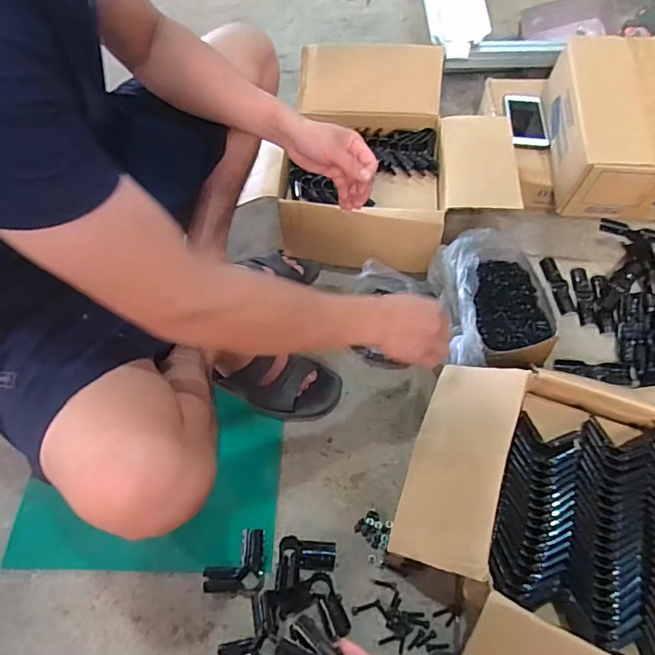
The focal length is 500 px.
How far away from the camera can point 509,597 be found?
607mm

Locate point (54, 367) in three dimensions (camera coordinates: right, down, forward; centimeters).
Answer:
(-26.6, 3.9, 49.2)

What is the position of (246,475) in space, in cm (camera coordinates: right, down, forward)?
(-12.8, 23.6, 80.1)

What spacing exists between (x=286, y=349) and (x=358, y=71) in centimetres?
77.5

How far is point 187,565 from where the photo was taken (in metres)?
0.730

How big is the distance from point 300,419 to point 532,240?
0.594 m

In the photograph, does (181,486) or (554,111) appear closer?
(181,486)

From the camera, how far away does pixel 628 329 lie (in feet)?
2.923

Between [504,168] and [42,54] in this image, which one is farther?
[504,168]

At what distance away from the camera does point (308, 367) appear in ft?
2.810

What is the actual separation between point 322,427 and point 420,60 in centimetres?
78.1

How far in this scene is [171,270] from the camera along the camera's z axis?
1.450 feet

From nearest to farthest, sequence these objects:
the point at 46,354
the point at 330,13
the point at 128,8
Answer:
1. the point at 46,354
2. the point at 128,8
3. the point at 330,13

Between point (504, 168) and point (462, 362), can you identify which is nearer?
point (462, 362)

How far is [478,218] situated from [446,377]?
1.563ft

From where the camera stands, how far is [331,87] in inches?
41.61

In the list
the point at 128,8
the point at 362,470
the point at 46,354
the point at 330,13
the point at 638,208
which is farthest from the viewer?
the point at 330,13

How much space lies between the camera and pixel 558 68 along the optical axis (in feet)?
3.215

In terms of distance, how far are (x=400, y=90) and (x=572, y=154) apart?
37.2 centimetres

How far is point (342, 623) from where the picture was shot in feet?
2.250

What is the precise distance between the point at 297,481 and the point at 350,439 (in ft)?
0.357

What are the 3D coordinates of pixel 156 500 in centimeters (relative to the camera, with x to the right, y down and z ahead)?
(-14.6, 14.7, 43.1)

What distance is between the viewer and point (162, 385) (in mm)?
515
